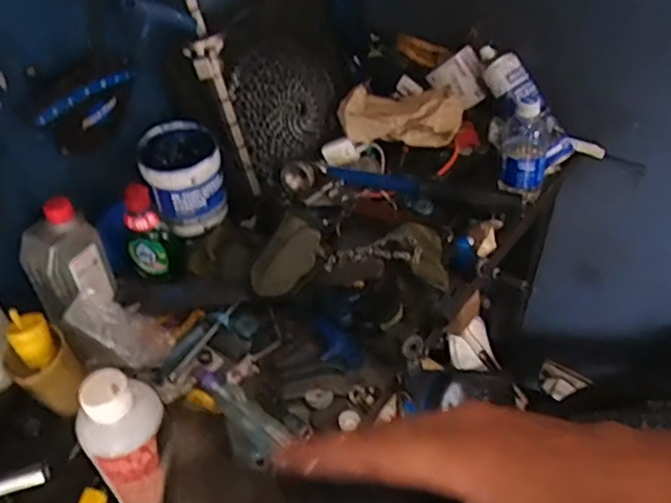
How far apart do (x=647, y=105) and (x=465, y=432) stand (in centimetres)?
78.4

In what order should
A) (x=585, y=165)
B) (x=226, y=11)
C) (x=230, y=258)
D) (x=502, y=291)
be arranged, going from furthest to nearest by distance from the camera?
(x=502, y=291)
(x=585, y=165)
(x=226, y=11)
(x=230, y=258)

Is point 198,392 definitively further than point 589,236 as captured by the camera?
No

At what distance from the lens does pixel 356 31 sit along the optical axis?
1.035 m

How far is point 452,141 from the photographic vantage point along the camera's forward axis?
0.950 m

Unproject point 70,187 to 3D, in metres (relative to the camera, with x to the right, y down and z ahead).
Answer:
(-0.322, -0.077, 0.750)

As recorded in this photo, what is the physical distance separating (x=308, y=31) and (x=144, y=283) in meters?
0.458

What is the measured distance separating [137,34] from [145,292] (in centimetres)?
32.6

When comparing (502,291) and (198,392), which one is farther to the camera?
(502,291)

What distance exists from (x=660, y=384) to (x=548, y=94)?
1.992 ft

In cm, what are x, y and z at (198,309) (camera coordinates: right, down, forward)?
(-17.6, 7.5, 79.4)

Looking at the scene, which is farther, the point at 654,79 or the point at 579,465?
the point at 654,79

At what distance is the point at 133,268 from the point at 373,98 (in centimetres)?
45.9

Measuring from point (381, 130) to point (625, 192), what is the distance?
0.429m

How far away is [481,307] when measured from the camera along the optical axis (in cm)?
135.3

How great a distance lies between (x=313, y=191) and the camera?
912 millimetres

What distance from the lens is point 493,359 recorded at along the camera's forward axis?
1371 millimetres

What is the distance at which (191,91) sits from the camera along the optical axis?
79.0 centimetres

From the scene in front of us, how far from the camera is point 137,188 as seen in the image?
758 mm

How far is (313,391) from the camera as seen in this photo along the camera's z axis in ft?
2.309

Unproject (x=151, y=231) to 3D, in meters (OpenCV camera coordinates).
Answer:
(-0.235, -0.026, 0.787)

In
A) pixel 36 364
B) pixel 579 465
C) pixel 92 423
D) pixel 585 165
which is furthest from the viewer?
pixel 585 165

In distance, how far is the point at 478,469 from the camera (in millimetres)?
278
